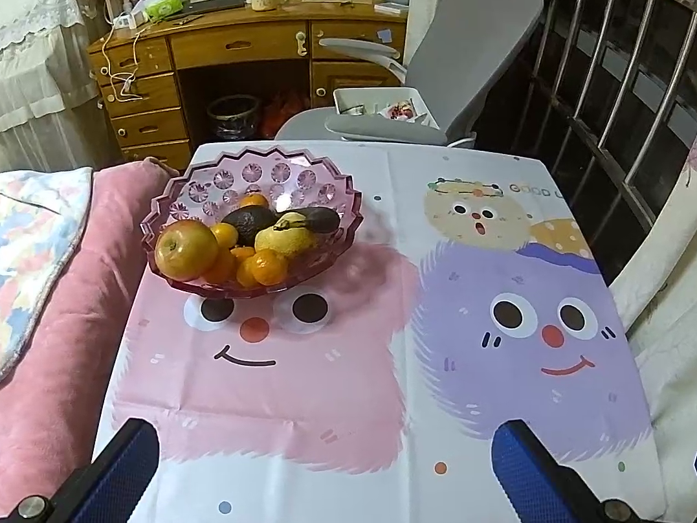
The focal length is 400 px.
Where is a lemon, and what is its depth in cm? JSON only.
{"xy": [288, 241], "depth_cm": 43.3}
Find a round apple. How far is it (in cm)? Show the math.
Pixel: (186, 257)
Edges: (169, 279), (201, 223)
Apparent size = sqrt((201 - 169)**2 + (279 - 223)**2) = 64 px
Physical size ~ 6.6 cm
Depth = focal length * physical size / apparent size = 400 * 6.6 / 64 = 41.2 cm
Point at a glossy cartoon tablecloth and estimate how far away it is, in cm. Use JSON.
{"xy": [518, 389], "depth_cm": 40.5}
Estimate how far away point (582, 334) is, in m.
0.44
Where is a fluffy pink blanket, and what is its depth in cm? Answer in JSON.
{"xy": [65, 286], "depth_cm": 66.1}
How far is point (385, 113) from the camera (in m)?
1.04
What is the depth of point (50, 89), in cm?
107.6
